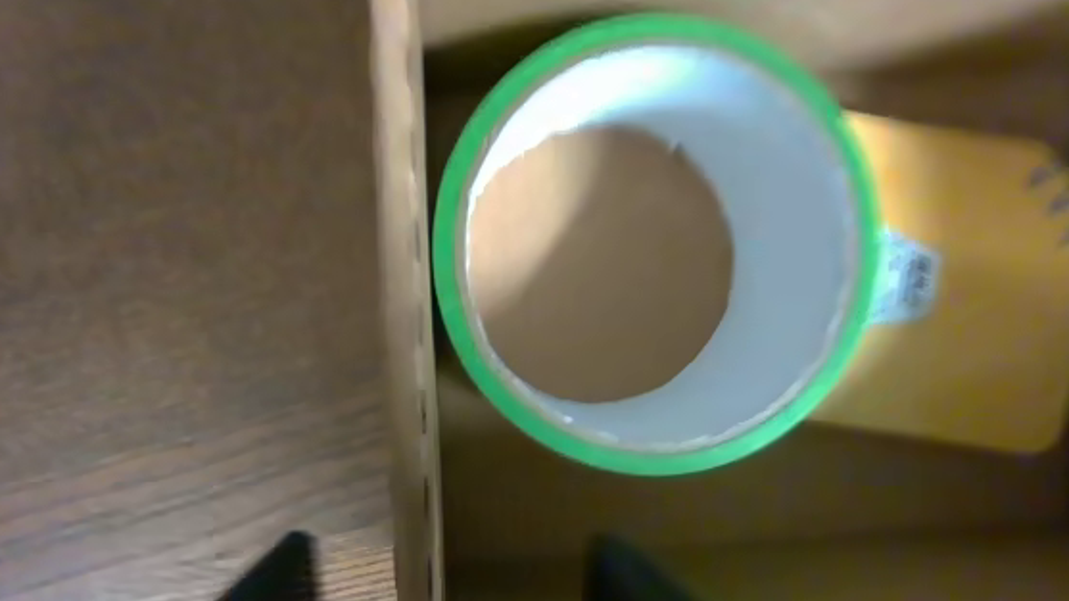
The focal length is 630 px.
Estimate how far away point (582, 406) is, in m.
0.16
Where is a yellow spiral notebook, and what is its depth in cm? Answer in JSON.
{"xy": [960, 377], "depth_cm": 16.1}
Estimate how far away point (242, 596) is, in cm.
7.1
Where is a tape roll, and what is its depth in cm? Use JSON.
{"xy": [678, 77], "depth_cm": 12.8}
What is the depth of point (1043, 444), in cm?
16.4
